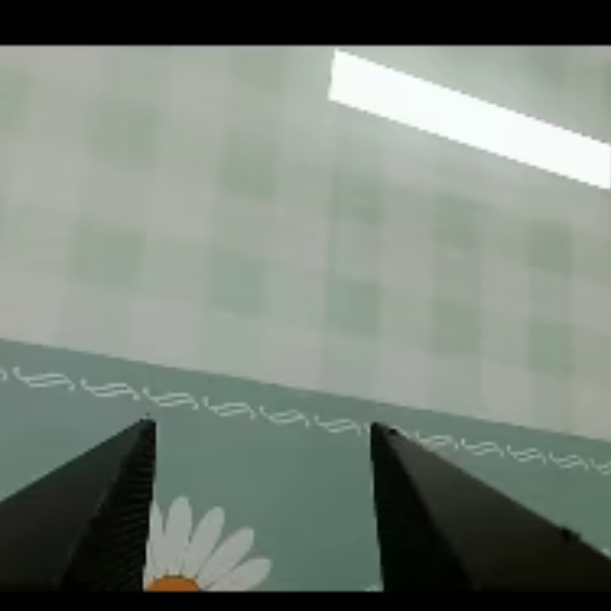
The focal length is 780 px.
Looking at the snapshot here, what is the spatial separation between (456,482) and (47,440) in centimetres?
34.2

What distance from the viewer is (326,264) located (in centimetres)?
49.8

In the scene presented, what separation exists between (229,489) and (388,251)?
19.0 centimetres

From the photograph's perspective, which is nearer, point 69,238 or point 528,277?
point 69,238

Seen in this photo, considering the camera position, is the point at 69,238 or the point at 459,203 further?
the point at 459,203

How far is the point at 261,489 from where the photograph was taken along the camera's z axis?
43.9 centimetres

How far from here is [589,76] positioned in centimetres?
64.2

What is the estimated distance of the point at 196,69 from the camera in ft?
1.628

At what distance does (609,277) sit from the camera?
0.594 m

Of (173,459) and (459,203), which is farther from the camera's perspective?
(459,203)

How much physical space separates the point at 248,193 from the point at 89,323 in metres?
0.131

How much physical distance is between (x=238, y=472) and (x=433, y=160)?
26.2 centimetres

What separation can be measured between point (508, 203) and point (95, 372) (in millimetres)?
322

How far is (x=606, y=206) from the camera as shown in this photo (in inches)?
24.09

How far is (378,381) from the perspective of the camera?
491 millimetres

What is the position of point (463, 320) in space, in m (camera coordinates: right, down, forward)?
(0.106, 0.010, 0.530)

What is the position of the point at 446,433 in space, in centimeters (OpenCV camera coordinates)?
(9.0, 8.2, 50.0)

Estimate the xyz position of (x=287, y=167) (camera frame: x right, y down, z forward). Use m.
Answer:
(-0.012, -0.089, 0.505)

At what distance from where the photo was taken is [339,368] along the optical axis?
482 mm

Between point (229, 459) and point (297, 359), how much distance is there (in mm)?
75

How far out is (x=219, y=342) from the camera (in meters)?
0.454
